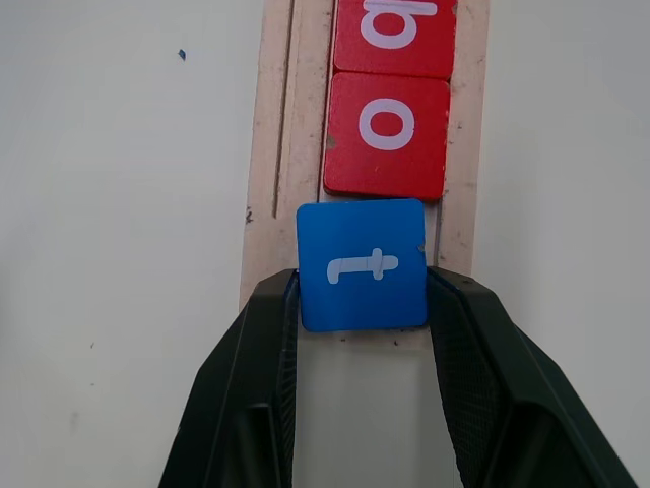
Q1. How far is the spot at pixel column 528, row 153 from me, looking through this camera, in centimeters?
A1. 11.0 cm.

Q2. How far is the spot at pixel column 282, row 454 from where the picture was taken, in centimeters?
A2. 6.4 cm.

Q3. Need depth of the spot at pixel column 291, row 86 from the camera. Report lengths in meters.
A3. 0.105 m.

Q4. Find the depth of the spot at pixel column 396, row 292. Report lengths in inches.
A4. 3.6 in.

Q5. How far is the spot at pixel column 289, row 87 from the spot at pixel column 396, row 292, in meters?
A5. 0.060 m.

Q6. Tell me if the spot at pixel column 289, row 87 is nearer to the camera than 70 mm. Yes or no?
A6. No.

